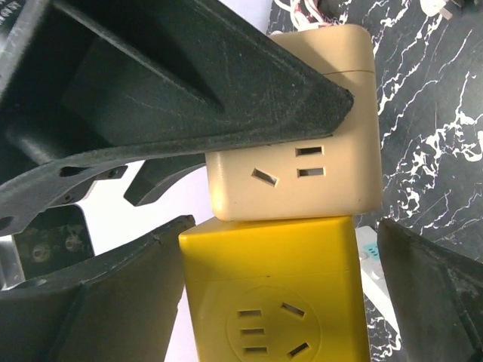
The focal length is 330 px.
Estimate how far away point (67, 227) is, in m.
0.167
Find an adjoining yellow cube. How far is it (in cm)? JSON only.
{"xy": [274, 302], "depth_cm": 10.3}
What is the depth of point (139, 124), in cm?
9.6
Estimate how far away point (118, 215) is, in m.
0.722
